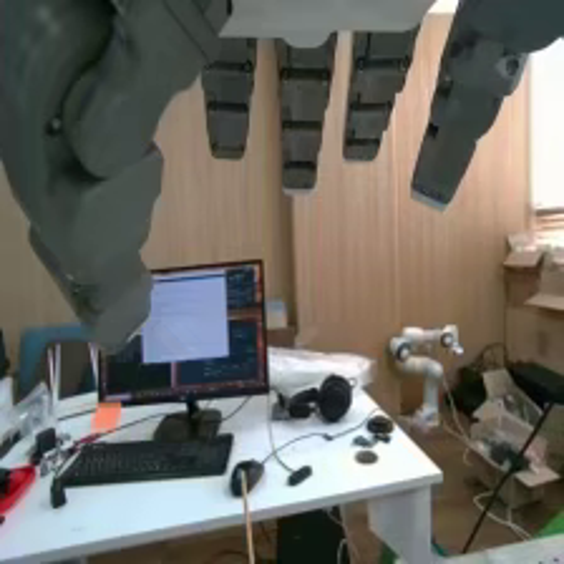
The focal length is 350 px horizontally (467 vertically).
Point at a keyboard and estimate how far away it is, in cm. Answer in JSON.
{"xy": [96, 462], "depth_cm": 94.1}
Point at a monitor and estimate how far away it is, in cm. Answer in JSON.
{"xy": [205, 331], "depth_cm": 109.5}
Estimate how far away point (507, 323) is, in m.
3.019
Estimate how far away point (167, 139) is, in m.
2.634
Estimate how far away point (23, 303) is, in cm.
249.1
